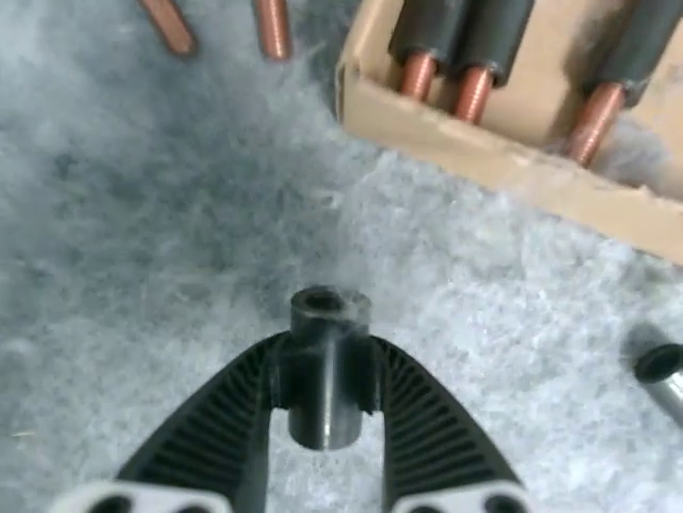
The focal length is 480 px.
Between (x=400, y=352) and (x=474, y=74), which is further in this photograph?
(x=474, y=74)

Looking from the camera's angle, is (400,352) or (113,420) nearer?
(400,352)

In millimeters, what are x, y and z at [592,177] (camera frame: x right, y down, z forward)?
(57, -19, 115)

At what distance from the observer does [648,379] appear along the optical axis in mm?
151

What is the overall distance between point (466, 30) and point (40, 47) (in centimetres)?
13.5

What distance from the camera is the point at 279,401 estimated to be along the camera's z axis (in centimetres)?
11.1

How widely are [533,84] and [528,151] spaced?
0.205 ft

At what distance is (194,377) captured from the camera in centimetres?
14.9

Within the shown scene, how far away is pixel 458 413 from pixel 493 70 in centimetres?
10.3

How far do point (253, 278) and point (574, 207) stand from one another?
0.328ft

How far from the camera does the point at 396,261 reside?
156mm

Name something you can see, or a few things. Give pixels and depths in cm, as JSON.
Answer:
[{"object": "dark sleeve", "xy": [320, 321], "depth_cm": 10.5}]

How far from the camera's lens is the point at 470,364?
15.5 cm

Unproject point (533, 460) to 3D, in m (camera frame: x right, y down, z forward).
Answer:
(0.057, 0.065, 0.155)

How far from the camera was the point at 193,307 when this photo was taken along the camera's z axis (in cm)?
15.0

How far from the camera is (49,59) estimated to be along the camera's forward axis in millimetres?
153

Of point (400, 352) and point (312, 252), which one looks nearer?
point (400, 352)

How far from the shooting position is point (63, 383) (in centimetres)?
14.6
